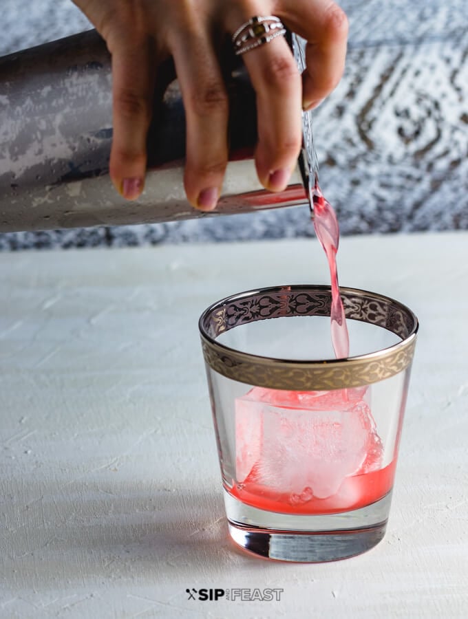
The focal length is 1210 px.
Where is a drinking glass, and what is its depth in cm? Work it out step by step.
Location: (306, 417)
Opposite edges: (302, 285), (308, 561)
Size in the image = √((308 - 302)² + (561 - 285)²) = 276 px
Real size ≈ 11.2 cm
Distance from the camera = focal length × real size / size in the image = 1210 × 11.2 / 276 = 49.1 cm
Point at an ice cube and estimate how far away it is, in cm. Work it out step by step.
Location: (304, 439)
Opposite edges: (237, 442), (378, 438)
Size in the image = √((378 - 237)² + (442 - 438)²) = 141 px
Real size ≈ 5.7 cm
Distance from the camera = focal length × real size / size in the image = 1210 × 5.7 / 141 = 48.9 cm
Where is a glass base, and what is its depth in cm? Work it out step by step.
Location: (307, 531)
Opposite edges: (230, 531), (384, 532)
Size in the image = √((384 - 230)² + (532 - 531)²) = 154 px
Real size ≈ 6.3 cm
Distance from the camera = focal length × real size / size in the image = 1210 × 6.3 / 154 = 49.5 cm
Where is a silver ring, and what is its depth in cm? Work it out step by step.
Location: (257, 33)
Opposite edges: (233, 45), (281, 21)
Size in the image = √((281 - 233)² + (45 - 21)²) = 54 px
Real size ≈ 2.0 cm
Distance from the camera = focal length × real size / size in the image = 1210 × 2.0 / 54 = 44.8 cm
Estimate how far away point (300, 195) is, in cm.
49.6
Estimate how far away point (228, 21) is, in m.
0.461
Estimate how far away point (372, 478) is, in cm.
48.9
